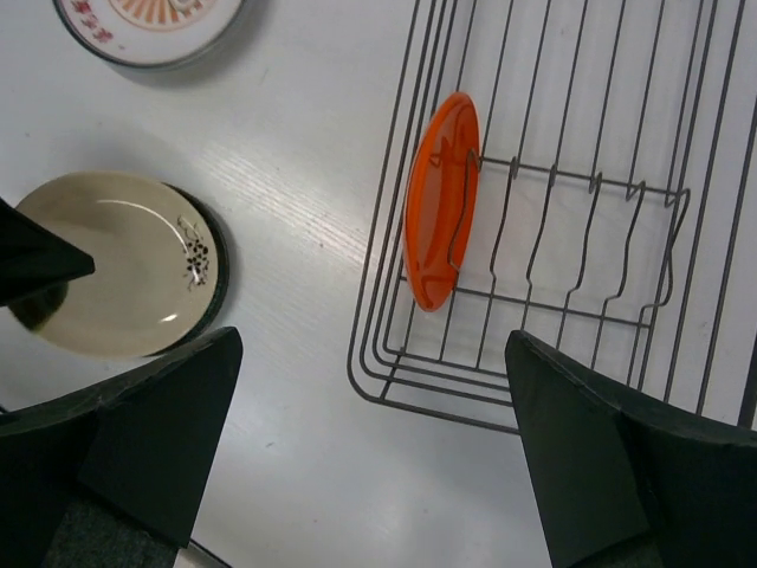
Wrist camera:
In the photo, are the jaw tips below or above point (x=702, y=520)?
above
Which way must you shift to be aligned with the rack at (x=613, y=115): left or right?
right
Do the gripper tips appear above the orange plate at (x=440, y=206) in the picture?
no
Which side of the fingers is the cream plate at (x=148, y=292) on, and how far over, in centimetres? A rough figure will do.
20 centimetres left
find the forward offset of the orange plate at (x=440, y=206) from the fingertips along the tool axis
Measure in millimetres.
~168 millimetres
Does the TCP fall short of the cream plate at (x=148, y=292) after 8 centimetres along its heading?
yes
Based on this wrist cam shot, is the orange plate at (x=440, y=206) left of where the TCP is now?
no
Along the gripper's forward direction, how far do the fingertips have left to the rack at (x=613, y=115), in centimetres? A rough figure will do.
~27 centimetres
